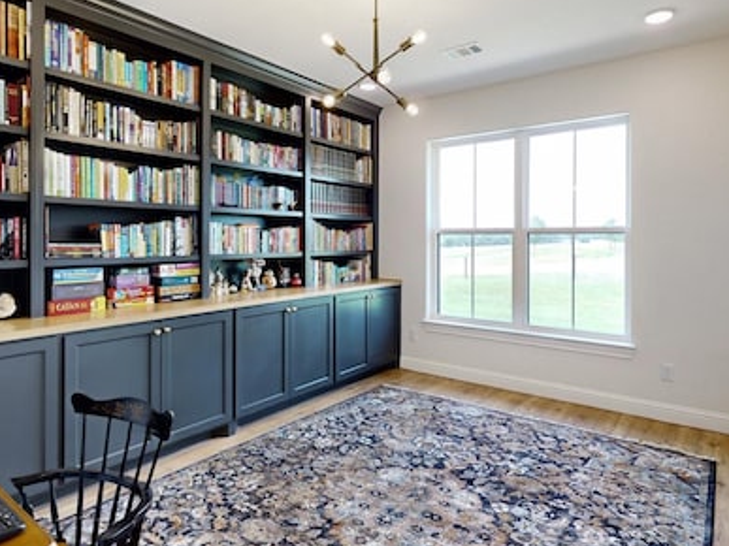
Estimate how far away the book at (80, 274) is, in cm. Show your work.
Edges: (51, 276), (103, 274)
Real span ≈ 29.7 cm
Span in pixels = √((103 - 51)² + (276 - 274)²) = 52 px
Focal length ≈ 490 px
Distance from the camera = focal length × real span / span in pixels = 490 × 29.7 / 52 = 279.9 cm
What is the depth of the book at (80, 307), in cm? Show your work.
Edges: (46, 310), (107, 304)
Real span ≈ 34.3 cm
Span in pixels = √((107 - 46)² + (310 - 304)²) = 61 px
Distance from the camera = focal length × real span / span in pixels = 490 × 34.3 / 61 = 275.5 cm
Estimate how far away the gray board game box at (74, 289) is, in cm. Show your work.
Edges: (49, 293), (104, 289)
Real span ≈ 30.9 cm
Span in pixels = √((104 - 49)² + (293 - 289)²) = 55 px
Distance from the camera = focal length × real span / span in pixels = 490 × 30.9 / 55 = 275.3 cm
